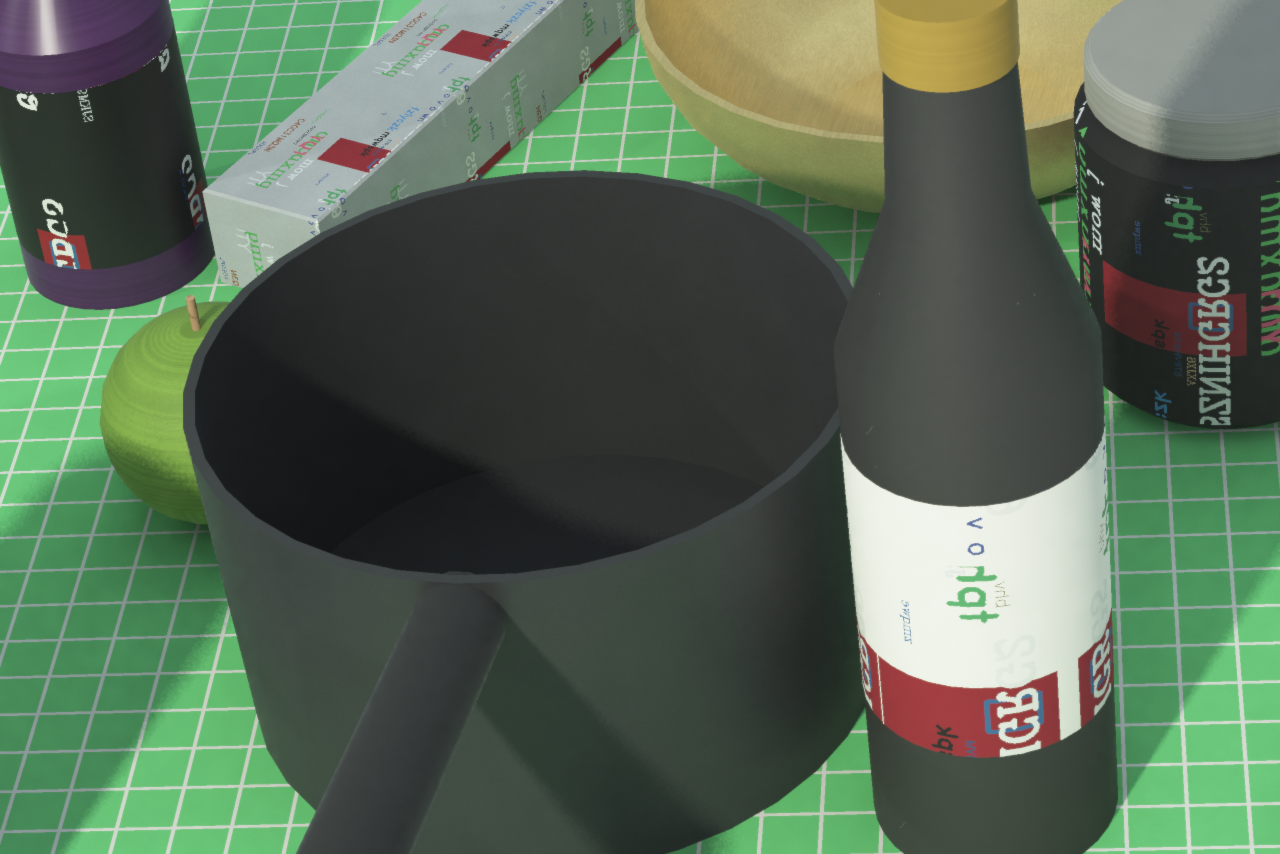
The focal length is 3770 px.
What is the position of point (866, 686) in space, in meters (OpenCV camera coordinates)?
(0.054, 0.062, 0.897)

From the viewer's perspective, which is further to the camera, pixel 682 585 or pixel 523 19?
pixel 523 19

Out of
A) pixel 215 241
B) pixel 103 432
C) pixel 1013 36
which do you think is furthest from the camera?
pixel 215 241

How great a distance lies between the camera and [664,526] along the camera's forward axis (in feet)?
3.34

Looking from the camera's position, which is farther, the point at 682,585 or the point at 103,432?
the point at 103,432

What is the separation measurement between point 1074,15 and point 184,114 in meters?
0.28

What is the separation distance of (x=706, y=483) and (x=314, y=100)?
0.20 metres

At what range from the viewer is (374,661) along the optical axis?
0.89 m

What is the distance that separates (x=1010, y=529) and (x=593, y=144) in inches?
14.65

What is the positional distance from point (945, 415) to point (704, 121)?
296 millimetres

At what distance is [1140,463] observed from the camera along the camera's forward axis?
102.5cm

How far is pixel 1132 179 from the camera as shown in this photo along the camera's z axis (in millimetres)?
989

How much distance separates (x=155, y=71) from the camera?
110.1cm

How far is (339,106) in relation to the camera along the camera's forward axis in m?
1.15

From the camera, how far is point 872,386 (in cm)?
82.9

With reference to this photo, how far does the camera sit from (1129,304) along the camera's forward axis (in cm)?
101.6

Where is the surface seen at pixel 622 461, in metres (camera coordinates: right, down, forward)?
(-0.005, 0.010, 1.043)

